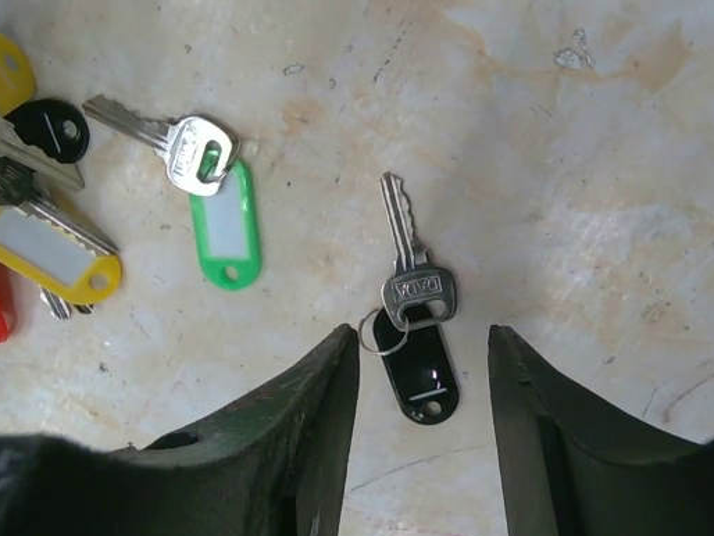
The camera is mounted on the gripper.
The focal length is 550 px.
If the yellow-tagged key at <21, 75> should be pushed away from the small key at <182, 140>, do the fingers go on its left or right side in the camera image?
A: left
B: right
Answer: B
Suppose the yellow-tagged key at <21, 75> stays put and the small key at <182, 140> is blown away from it. Would the small key at <182, 140> drift to the right in the photo?
A: no
B: yes
Answer: B
In a Cartesian frame with y pointing up over the image, would subtracting the y of the small key at <182, 140> from the y of the green-tagged key at <225, 221> give a negative or positive number?
A: positive
B: negative
Answer: B
